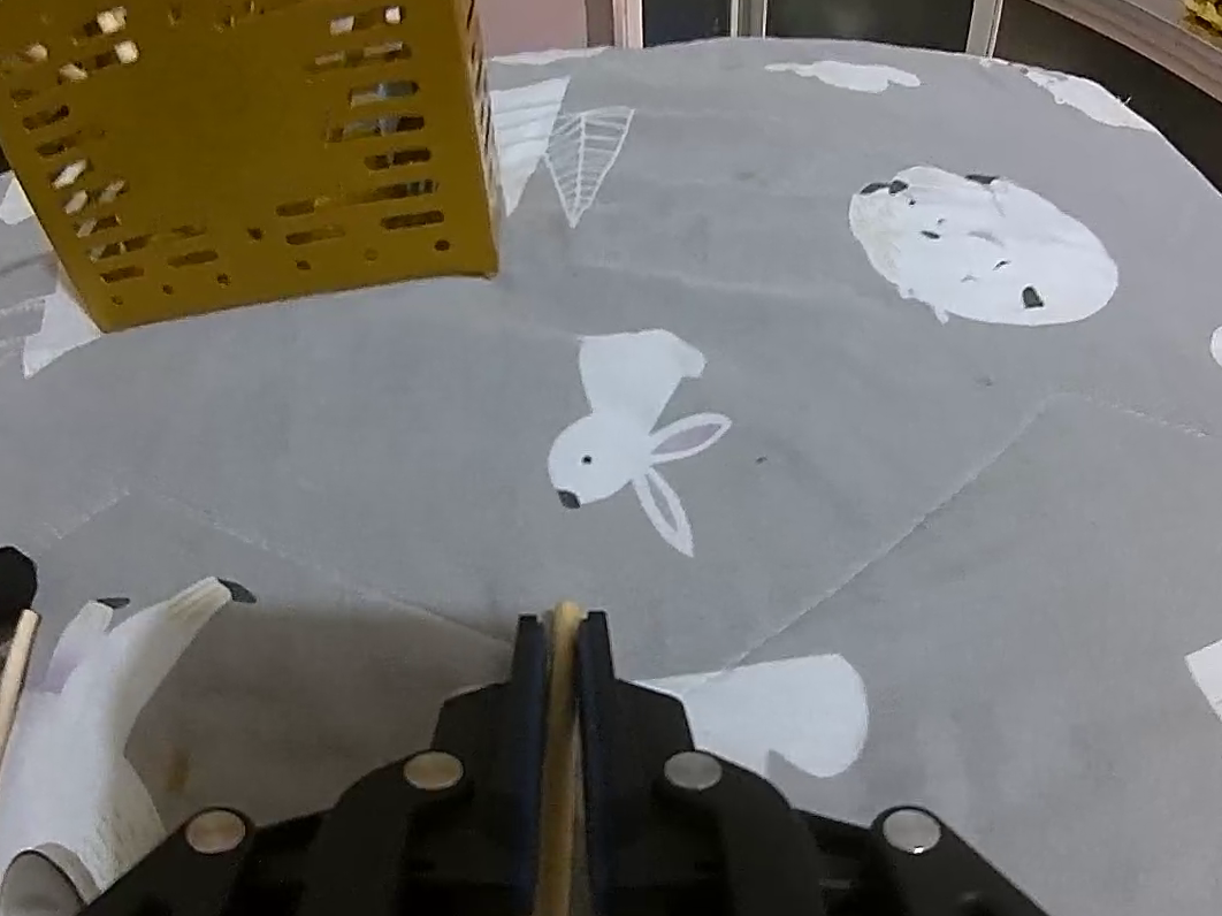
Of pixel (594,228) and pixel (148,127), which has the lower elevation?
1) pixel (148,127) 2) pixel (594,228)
2
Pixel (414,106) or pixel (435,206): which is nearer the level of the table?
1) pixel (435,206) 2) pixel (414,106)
1
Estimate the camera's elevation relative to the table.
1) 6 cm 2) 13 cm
2
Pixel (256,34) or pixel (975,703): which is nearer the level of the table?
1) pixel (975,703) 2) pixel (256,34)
1
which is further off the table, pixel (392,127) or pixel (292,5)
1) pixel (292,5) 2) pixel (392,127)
1
